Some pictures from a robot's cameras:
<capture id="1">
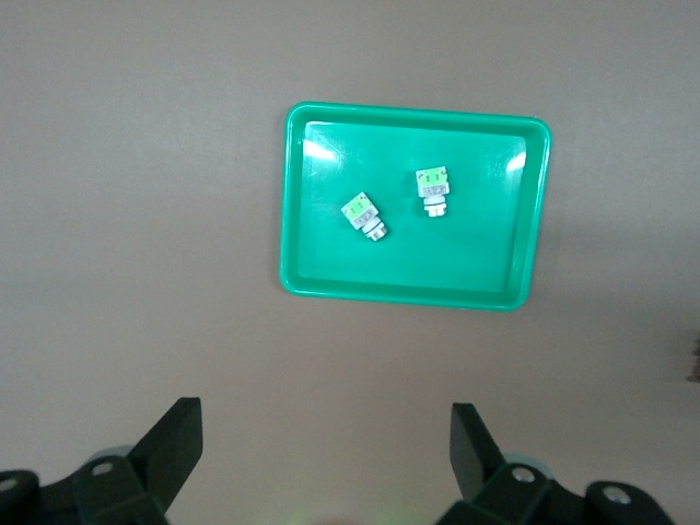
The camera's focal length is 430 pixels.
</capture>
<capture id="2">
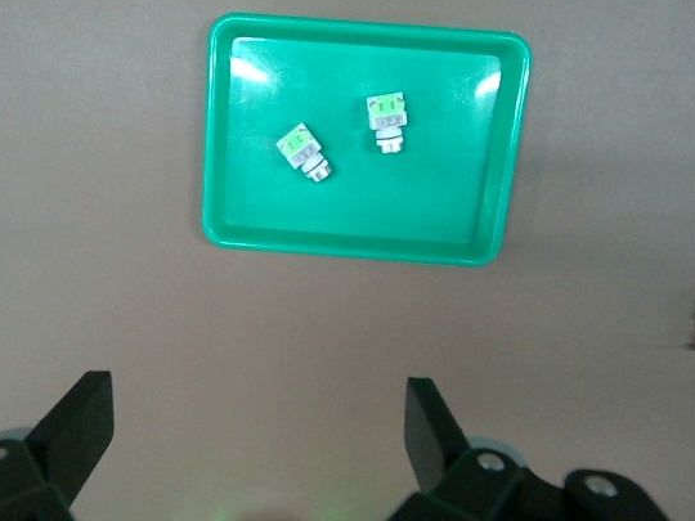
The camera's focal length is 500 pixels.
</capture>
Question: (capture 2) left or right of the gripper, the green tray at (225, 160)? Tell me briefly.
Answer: That's left.

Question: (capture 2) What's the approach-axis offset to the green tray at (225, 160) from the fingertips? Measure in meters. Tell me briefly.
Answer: About 0.417 m.

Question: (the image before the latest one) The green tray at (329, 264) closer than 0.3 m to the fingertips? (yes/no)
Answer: no

